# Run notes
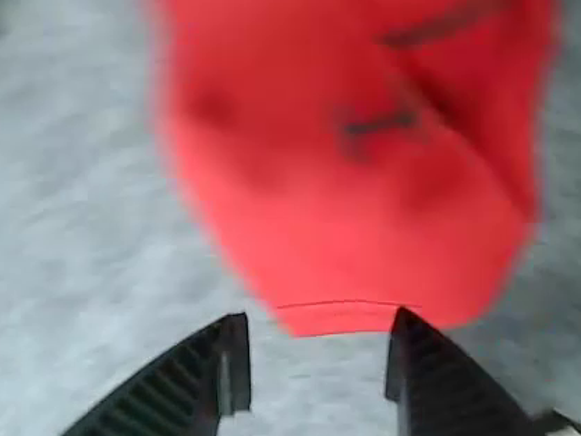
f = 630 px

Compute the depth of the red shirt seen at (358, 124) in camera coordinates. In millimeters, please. Close to 190 mm.
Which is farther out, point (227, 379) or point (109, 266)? Point (109, 266), it's more distant.
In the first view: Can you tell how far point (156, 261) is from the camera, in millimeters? It's 212 mm away.
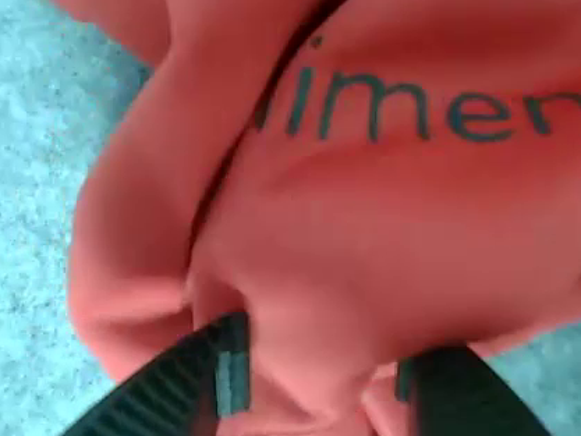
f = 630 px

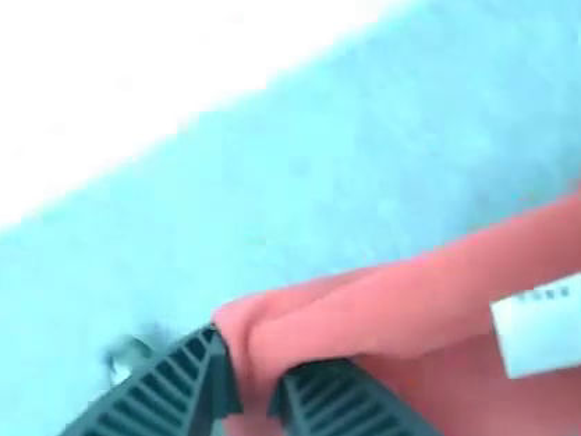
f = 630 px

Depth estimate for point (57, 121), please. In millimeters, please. 529 mm from the camera.
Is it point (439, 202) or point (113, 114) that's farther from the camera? That would be point (113, 114).
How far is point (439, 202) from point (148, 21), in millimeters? Somewhere around 274 mm.
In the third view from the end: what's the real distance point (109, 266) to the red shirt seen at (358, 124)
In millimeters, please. 96 mm
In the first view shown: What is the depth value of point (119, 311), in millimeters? Its depth is about 217 mm.
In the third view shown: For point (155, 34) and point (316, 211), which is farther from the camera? I think point (155, 34).
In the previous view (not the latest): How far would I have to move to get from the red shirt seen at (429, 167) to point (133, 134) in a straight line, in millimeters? Close to 58 mm.
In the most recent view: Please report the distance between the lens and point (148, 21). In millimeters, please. 502 mm or so.
